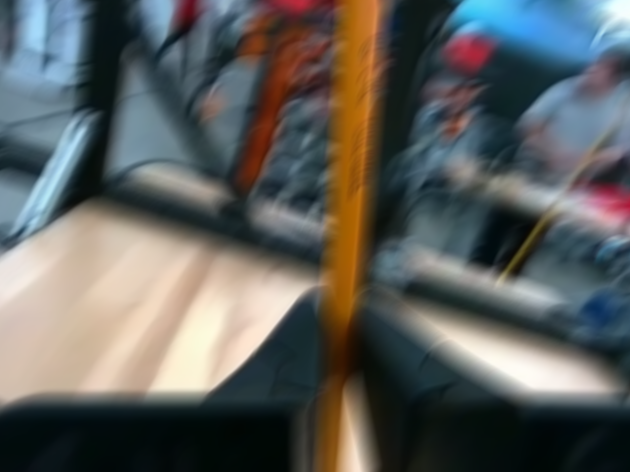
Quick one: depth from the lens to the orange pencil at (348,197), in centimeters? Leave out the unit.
8.0
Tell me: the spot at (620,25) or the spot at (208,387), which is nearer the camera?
spot at (208,387)
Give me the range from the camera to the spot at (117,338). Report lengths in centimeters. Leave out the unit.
33.8
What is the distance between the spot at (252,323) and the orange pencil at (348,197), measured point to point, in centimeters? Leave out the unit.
35.9
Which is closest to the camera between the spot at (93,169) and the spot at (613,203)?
spot at (93,169)
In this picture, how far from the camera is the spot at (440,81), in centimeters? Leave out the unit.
199.8
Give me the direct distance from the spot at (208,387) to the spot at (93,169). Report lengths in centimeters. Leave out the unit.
32.0
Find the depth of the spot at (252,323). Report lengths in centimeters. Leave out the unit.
41.9
